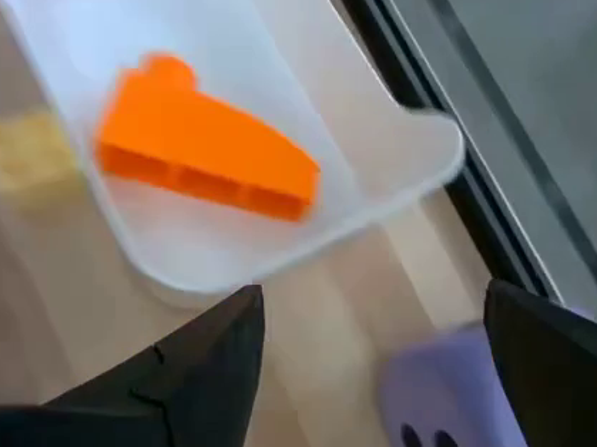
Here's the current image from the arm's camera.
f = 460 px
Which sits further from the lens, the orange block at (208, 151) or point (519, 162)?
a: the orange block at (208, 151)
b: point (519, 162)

b

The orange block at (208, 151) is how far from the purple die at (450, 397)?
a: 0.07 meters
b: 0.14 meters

b

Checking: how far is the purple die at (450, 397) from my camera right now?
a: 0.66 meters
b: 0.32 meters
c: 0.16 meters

c

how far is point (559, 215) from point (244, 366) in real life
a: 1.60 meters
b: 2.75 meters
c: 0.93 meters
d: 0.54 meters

a

